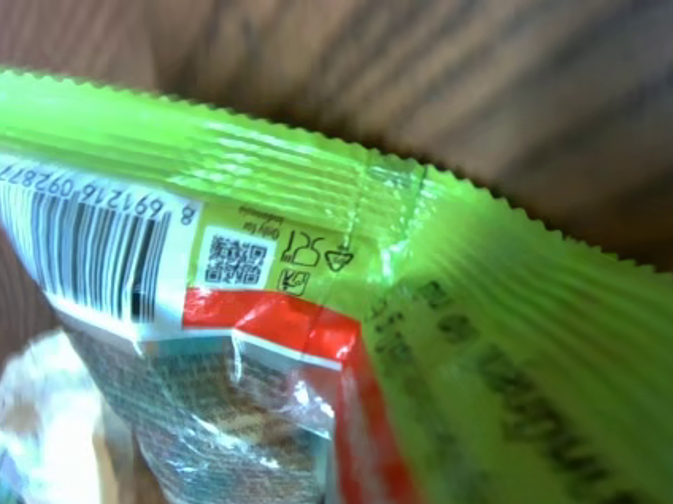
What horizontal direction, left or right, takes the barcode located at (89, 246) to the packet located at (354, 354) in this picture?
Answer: right
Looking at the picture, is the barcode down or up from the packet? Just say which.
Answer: up
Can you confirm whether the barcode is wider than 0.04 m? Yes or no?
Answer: no
